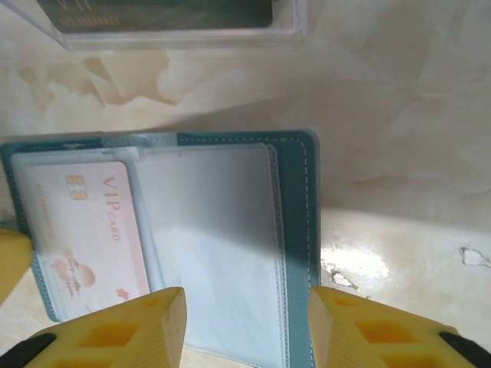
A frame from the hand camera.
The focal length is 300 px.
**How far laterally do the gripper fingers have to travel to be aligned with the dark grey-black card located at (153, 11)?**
The left-right offset of the dark grey-black card located at (153, 11) with respect to the end effector is 0.034 metres left.

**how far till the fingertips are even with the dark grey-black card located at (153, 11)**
In the pointing direction, the distance still to close between the jaws and the dark grey-black card located at (153, 11) is 0.056 metres.

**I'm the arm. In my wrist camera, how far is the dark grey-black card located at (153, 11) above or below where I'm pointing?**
The TCP, moving up or down in the tool frame to center on the dark grey-black card located at (153, 11), needs to go 0.083 metres up.

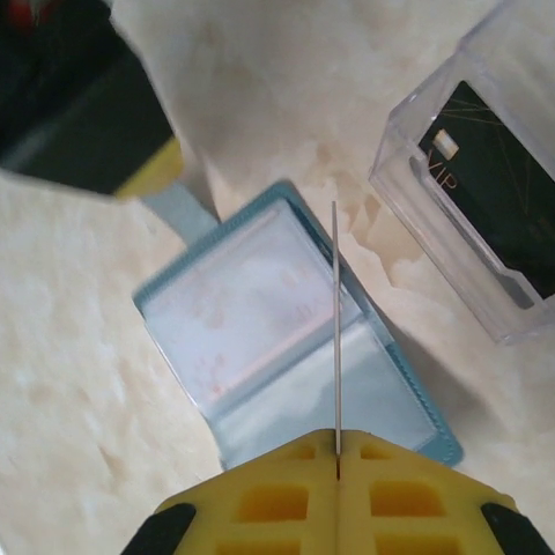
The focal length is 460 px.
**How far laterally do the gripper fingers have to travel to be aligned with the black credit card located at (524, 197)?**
The left-right offset of the black credit card located at (524, 197) with respect to the end effector is 0.069 metres right.

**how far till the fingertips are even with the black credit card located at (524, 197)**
In the pointing direction, the distance still to close between the jaws and the black credit card located at (524, 197) is 0.096 metres.

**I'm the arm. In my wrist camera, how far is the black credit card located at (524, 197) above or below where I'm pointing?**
The TCP, moving up or down in the tool frame to center on the black credit card located at (524, 197), needs to go 0.028 metres up.

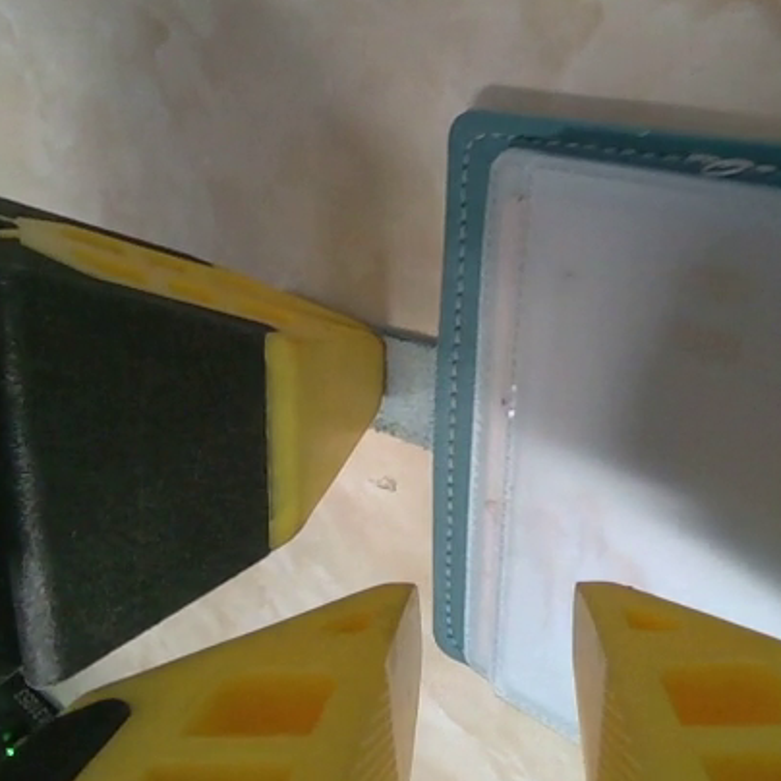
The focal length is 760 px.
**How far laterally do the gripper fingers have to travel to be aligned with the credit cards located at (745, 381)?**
The left-right offset of the credit cards located at (745, 381) with respect to the end effector is 0.032 metres right.

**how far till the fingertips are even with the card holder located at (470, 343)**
In the pointing direction, the distance still to close between the jaws and the card holder located at (470, 343) is 0.044 metres.

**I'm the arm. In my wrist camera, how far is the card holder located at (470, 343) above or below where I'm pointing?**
The TCP, moving up or down in the tool frame to center on the card holder located at (470, 343), needs to go 0.016 metres up.

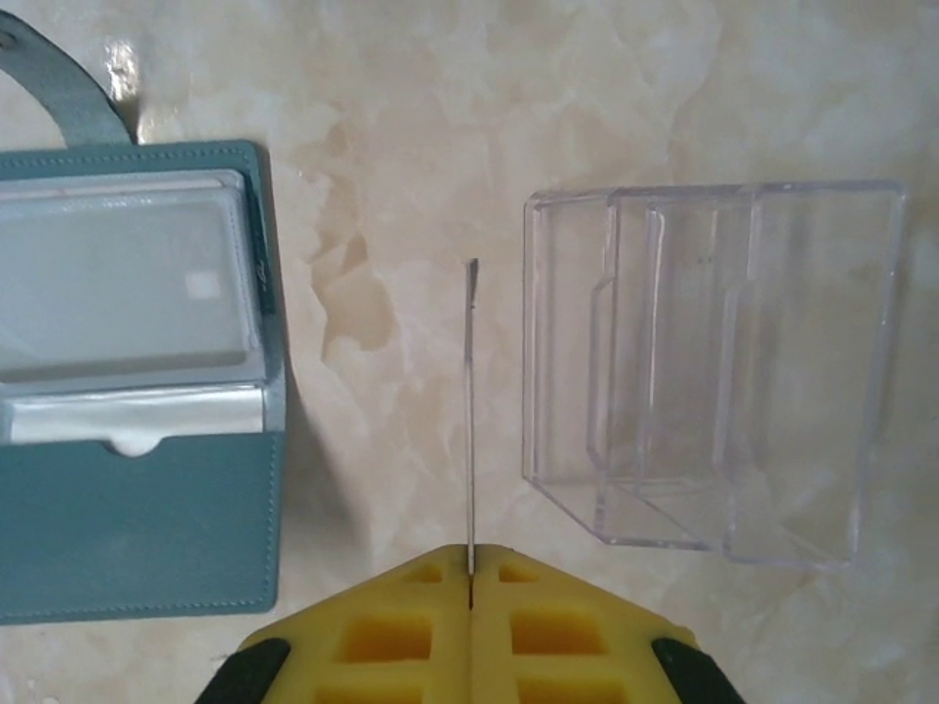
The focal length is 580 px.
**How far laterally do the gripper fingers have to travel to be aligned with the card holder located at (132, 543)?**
The left-right offset of the card holder located at (132, 543) with respect to the end effector is 0.111 metres left.

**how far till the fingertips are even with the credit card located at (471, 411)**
In the pointing direction, the distance still to close between the jaws and the credit card located at (471, 411) is 0.112 metres.

